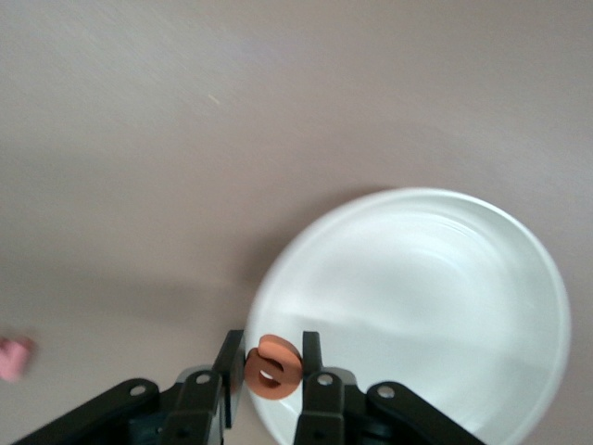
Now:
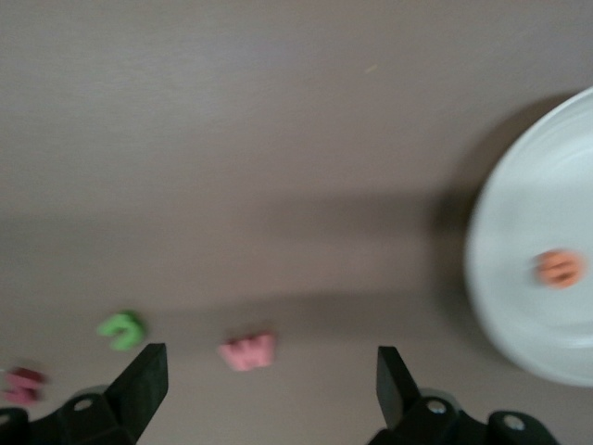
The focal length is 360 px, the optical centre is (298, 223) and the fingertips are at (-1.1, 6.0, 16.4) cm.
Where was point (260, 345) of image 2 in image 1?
[10, 355]
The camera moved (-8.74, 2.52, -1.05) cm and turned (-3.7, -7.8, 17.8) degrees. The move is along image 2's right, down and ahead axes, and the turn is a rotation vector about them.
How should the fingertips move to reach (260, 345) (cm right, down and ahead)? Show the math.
In image 1: (10, 355)
Lens distortion: small
Without the rotation = (10, 355) rotated by (3.7, 7.8, -17.8) degrees = (131, 385)
Parallax in x = 131 − 260 = -129 px
Pixels from centre = 131 − 298 = -167 px
Depth = (focal length × move right − pixels from centre × move ahead) ÷ parallax = (360 × (-8.74) − (-167) × (-1.05)) ÷ (-129) = (-3146.4 − 175.35) ÷ (-129) = -3321.75 ÷ (-129) = 25.8 cm
Right of the camera = (x − centre x) × depth ÷ focal length = (260 − 298) × 25.8 ÷ 360 = -2.7 cm
Down from the camera = (y − centre y) × depth ÷ focal length = (345 − 223) × 25.8 ÷ 360 = 8.7 cm
From the fingertips = (right, down, depth) − fingertips = (-2.7, 8.7, 25.8) − (-1.1, 6.0, 16.4) = (-1.6, 2.7, 9.4) cm
If I closed now, would that point be between the fingertips? no
